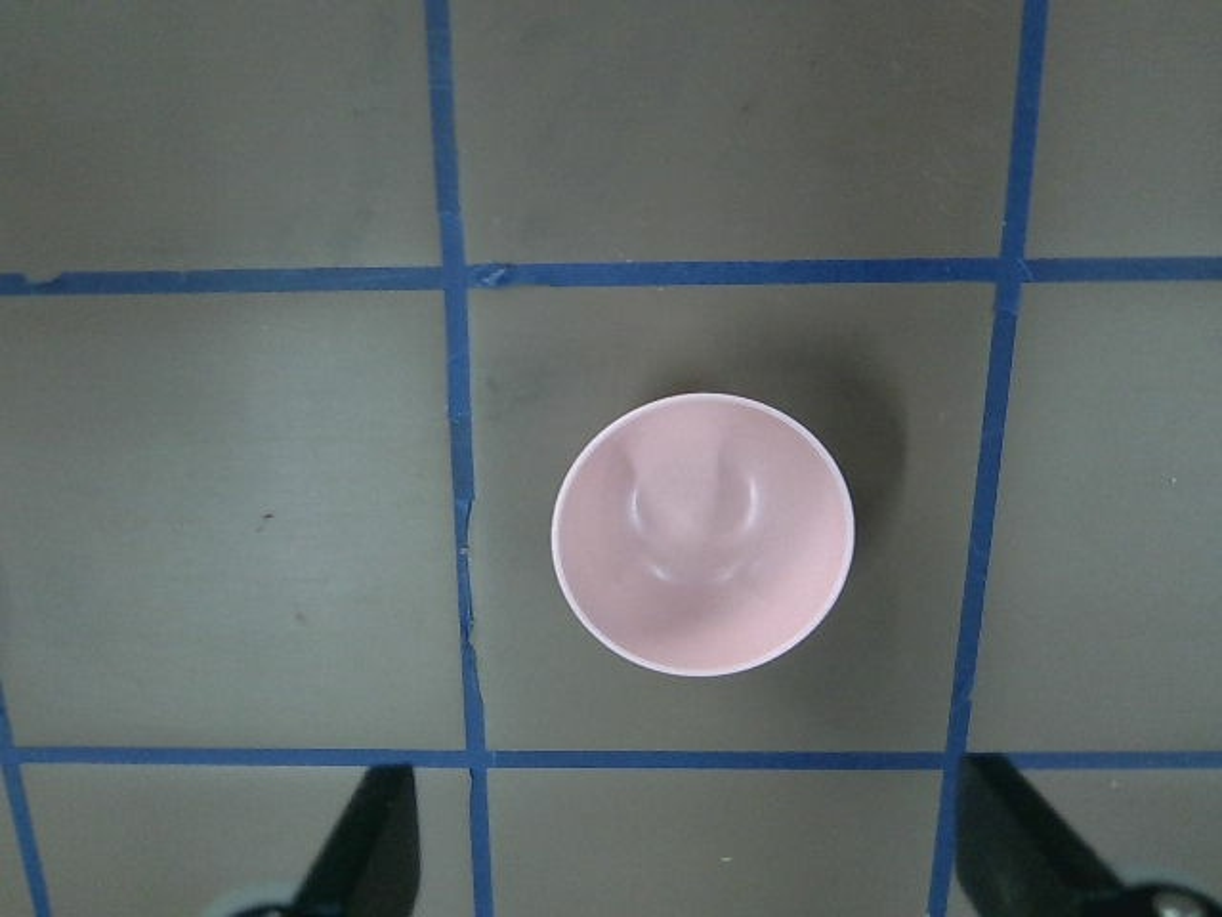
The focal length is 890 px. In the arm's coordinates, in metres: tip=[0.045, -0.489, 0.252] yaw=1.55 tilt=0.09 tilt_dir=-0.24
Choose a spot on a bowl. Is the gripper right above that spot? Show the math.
Bowl: pixel (701, 520)
Spot straight below the gripper: (656, 486)
Gap right in the picture ~ 0.019 m
Gap up in the picture ~ -0.017 m
Picture right, in the arm's axes = (cos(yaw), sin(yaw)) = (cos(1.55), sin(1.55)) = (0.021, 1.000)
Picture up, in the arm's axes = (-sin(yaw), cos(yaw)) = (-1.000, 0.021)
Move = gap right * picture right + gap up * picture up = 0.019 * (0.021, 1.000) + (-0.017) * (-1.000, 0.021) = (0.017, 0.019) m
Target = tip + move = (0.045, -0.489) + (0.017, 0.019) = (0.062, -0.470) m
Length of the move = sqrt(0.017**2 + 0.019**2) = 0.025 m
Lined up (within 0.02 m)? 0.025 >= 0.02, so no
